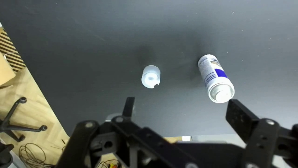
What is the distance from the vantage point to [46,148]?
2104mm

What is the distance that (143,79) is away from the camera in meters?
0.547

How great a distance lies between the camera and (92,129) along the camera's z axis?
102 mm

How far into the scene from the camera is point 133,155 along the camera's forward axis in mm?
97

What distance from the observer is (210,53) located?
1.759ft

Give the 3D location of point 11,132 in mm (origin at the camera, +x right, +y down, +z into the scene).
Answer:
(-1543, 528, 1900)

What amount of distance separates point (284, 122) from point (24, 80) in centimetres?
193.3

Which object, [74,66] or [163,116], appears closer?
[74,66]

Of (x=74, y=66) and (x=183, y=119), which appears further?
(x=183, y=119)

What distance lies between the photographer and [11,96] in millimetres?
1700

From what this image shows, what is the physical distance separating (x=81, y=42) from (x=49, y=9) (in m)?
0.123

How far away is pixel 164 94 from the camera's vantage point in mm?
634

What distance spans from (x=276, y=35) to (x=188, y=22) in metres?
0.256

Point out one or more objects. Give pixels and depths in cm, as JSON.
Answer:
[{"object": "black tabletop", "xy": [81, 46], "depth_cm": 55.7}]

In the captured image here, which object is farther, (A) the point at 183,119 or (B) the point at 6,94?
(B) the point at 6,94

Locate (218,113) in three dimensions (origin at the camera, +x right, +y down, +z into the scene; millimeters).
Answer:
(266, 111, 665)

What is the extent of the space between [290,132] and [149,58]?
1.556ft

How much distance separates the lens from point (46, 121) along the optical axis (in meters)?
1.847
